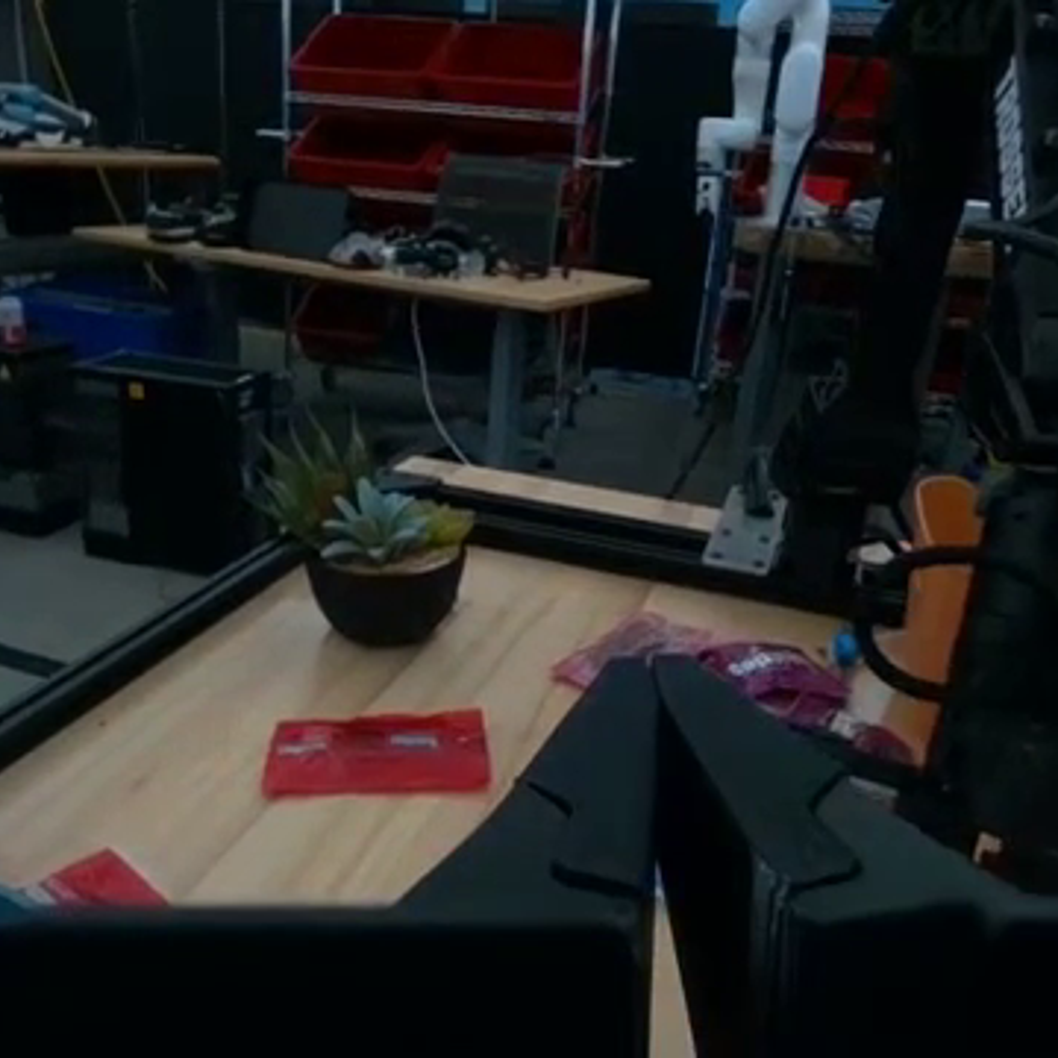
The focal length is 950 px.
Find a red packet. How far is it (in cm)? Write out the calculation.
Pixel: (377, 753)
Edges: (270, 761), (487, 748)
Span in the image = √((487 − 270)² + (761 − 748)²) = 217 px
True span ≈ 11.0 cm
Depth = focal length × true span ÷ span in the image = 950 × 11.0 ÷ 217 = 48.2 cm
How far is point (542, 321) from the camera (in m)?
3.281
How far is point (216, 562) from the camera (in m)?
2.547
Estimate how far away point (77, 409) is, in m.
2.547
